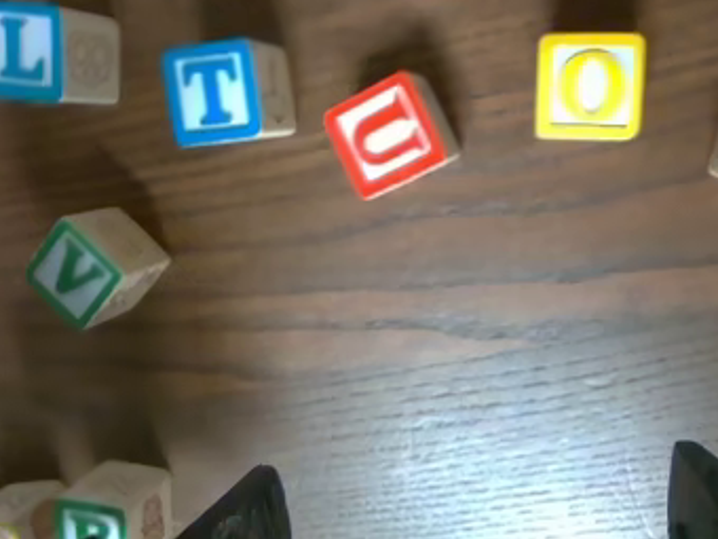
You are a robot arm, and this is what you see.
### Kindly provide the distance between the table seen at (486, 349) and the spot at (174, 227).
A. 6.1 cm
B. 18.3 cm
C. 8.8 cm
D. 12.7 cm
D

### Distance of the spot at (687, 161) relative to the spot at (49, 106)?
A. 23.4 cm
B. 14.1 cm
A

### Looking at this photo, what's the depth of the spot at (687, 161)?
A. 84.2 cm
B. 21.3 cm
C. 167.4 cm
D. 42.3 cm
B

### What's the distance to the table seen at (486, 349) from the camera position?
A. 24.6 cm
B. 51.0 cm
A

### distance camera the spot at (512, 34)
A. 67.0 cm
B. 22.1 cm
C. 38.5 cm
B

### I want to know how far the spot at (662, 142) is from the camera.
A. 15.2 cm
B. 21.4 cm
B

